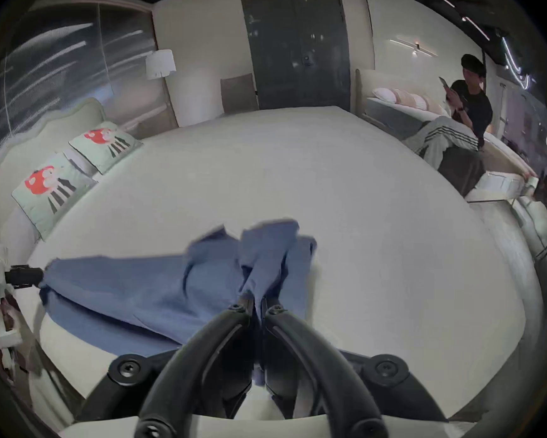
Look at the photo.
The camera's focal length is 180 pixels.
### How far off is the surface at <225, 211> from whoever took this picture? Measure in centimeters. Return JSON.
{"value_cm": 31.4}

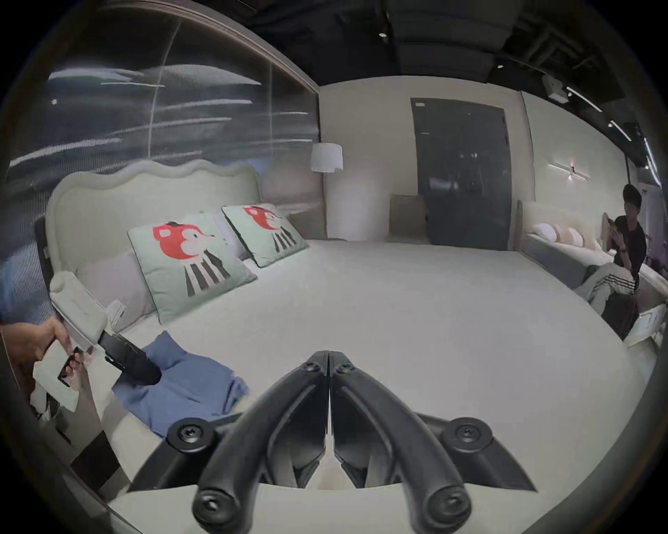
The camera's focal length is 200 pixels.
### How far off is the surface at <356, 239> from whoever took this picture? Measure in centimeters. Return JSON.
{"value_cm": 290.9}

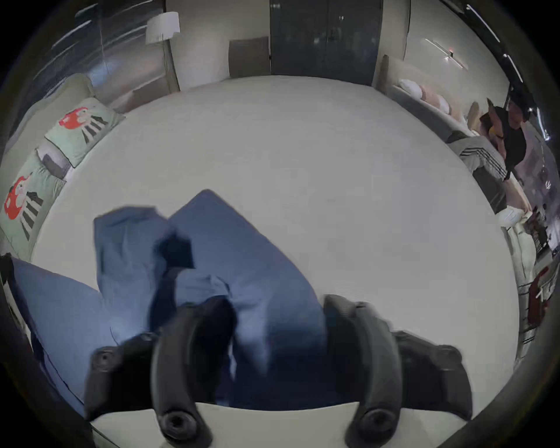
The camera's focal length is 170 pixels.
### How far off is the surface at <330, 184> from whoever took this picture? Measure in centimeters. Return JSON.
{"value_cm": 17.6}

